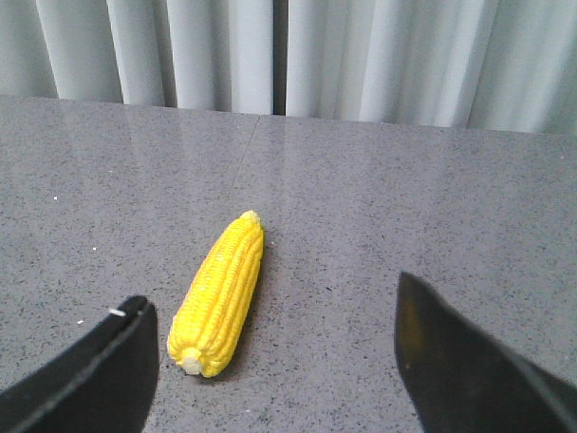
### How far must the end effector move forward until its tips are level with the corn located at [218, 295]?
The remaining forward travel before the fingers are even with the corn located at [218, 295] is 20.5 cm.

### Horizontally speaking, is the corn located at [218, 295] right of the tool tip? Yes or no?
no

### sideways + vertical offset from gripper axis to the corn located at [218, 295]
The sideways and vertical offset from the gripper's axis to the corn located at [218, 295] is 4.3 cm to the left and 12.1 cm down.

